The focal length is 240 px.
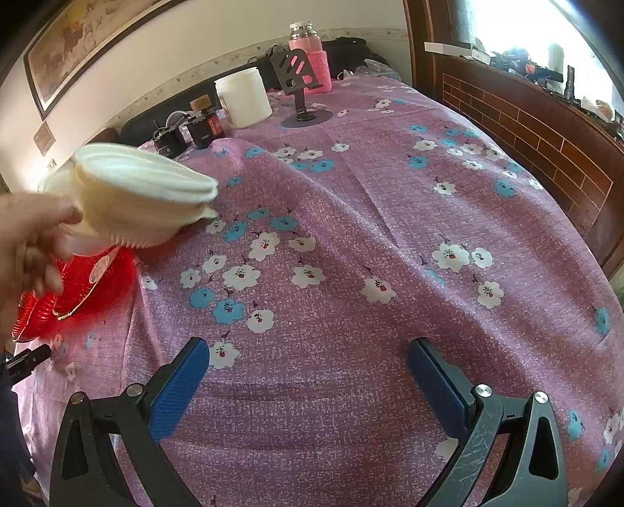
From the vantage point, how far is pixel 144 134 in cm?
117.0

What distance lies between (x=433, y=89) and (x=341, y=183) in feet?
4.518

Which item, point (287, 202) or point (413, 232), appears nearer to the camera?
point (413, 232)

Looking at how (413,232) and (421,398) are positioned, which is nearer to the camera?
(421,398)

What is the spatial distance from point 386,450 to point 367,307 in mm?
79

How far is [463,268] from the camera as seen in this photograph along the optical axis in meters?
0.132

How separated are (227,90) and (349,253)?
0.378m

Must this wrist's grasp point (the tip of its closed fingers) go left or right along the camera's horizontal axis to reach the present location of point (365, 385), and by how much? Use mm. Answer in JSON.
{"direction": "right", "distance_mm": 27}

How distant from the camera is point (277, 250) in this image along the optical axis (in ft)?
0.560

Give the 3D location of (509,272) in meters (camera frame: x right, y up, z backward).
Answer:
(0.136, -0.002, -0.121)

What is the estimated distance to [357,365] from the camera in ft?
0.372

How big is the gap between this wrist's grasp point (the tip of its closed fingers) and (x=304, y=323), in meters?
0.008

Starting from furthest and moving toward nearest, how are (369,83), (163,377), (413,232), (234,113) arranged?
(369,83)
(234,113)
(413,232)
(163,377)

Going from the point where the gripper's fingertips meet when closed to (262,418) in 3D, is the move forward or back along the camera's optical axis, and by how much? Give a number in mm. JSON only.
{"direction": "back", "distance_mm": 25}

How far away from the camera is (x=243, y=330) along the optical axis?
0.138 metres

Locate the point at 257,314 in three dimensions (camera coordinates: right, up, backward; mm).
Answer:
(-31, -27, -144)

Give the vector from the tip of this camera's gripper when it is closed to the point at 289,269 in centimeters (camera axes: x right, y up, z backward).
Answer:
(-1.4, 3.7, -2.9)

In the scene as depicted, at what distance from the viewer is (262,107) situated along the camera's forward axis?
14.09 inches

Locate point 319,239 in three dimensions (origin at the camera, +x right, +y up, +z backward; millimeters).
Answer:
(8, 21, -168)

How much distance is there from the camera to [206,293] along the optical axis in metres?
0.161

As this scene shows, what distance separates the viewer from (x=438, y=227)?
156 millimetres

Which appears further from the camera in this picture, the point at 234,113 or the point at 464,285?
the point at 234,113

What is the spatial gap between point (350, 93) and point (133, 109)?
1.822m

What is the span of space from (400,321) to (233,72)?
1642mm

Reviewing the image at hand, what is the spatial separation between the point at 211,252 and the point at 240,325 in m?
0.076

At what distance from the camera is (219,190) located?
0.799 feet

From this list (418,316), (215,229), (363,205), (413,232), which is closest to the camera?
(418,316)
